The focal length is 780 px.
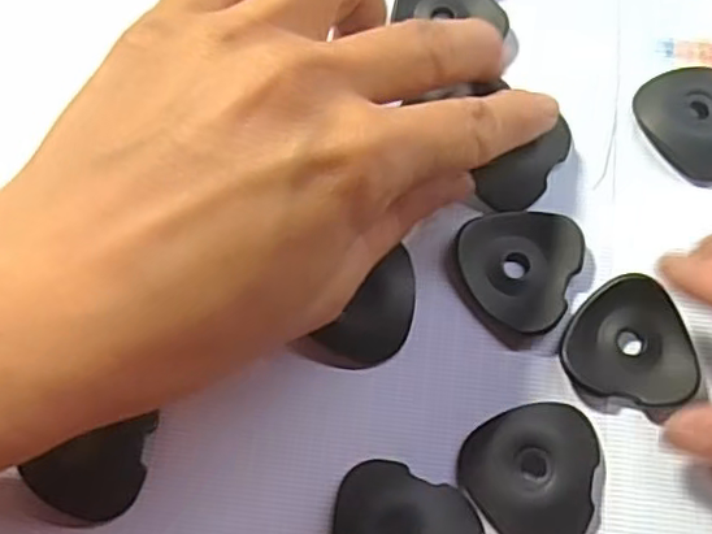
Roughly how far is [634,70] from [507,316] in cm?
9.1

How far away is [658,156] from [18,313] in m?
0.175

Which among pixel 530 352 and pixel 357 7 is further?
pixel 530 352

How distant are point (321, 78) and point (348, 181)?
22 millimetres

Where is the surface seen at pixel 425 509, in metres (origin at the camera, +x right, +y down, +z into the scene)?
(0.017, 0.060, 0.194)

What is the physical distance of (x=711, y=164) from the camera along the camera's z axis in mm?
223

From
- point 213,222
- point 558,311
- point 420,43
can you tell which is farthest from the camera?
point 558,311

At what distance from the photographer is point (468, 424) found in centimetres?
20.5

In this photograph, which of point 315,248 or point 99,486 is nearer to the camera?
point 315,248

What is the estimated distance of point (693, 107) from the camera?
0.743ft

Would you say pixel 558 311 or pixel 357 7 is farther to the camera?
pixel 558 311

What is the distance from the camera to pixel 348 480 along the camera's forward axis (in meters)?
0.199

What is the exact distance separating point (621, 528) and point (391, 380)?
0.069 m

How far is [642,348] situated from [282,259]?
0.359 ft

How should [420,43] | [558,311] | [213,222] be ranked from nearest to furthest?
[213,222] → [420,43] → [558,311]

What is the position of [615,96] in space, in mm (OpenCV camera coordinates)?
(79, -52, 233)

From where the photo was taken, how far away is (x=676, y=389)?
0.201 metres

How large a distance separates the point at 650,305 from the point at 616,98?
6.6 centimetres

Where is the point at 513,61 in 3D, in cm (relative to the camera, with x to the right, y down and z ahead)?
(4.9, -6.3, 23.8)

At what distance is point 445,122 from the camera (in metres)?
0.175

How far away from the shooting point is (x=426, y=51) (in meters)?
0.181

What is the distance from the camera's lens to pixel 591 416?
0.668 feet

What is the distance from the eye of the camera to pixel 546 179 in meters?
0.223
